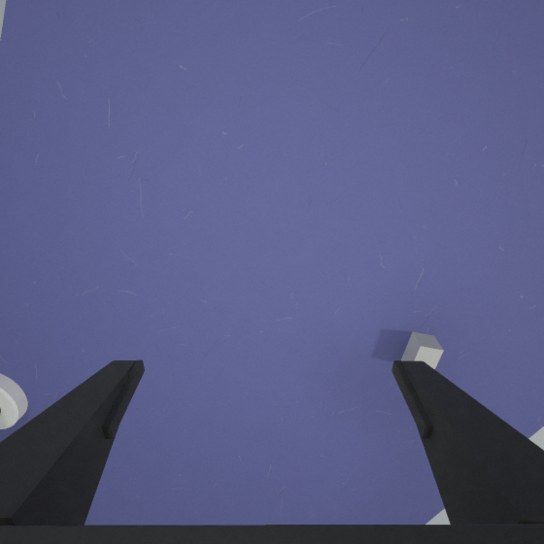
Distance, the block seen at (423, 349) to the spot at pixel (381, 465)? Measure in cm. About 22.0 centimetres.
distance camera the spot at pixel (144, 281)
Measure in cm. About 39.0 centimetres.
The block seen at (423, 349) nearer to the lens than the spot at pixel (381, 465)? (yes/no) Yes.
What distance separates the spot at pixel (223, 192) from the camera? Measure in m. About 0.344 metres.
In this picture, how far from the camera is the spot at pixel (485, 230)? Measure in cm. About 34.0 centimetres.
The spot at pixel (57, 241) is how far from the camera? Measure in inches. About 14.9 inches.
